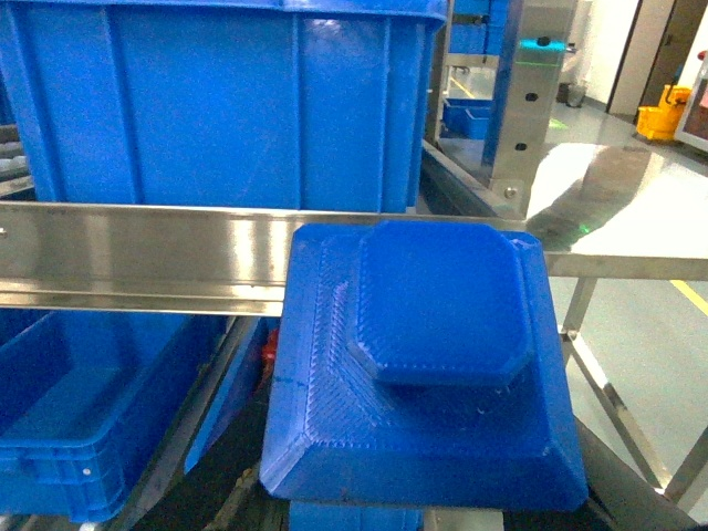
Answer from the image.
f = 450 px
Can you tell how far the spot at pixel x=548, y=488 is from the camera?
The depth is 0.061 m.

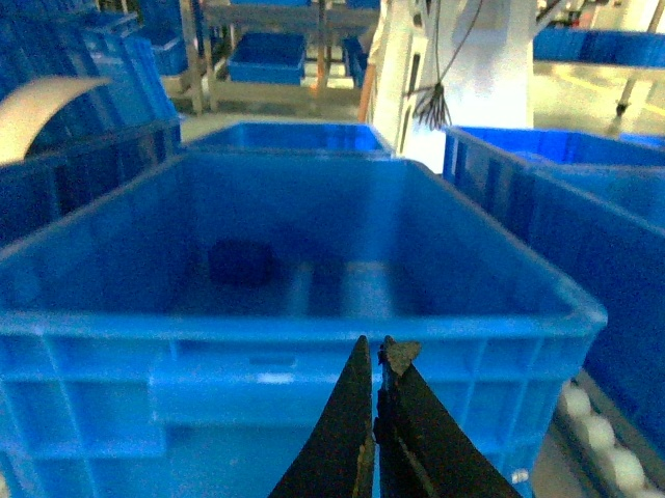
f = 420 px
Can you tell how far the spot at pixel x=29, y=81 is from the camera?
The depth is 0.560 m.

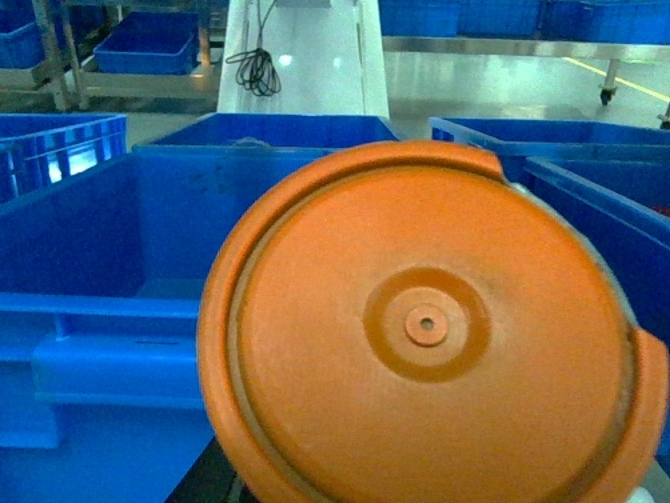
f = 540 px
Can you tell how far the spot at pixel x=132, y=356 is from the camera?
The depth is 0.222 m.

